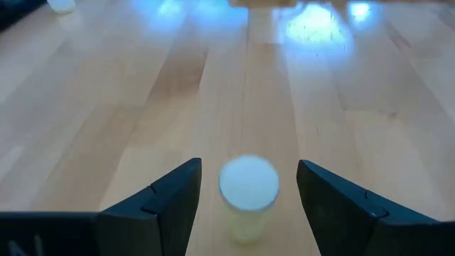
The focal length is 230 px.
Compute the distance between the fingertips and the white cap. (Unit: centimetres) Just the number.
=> 0.8
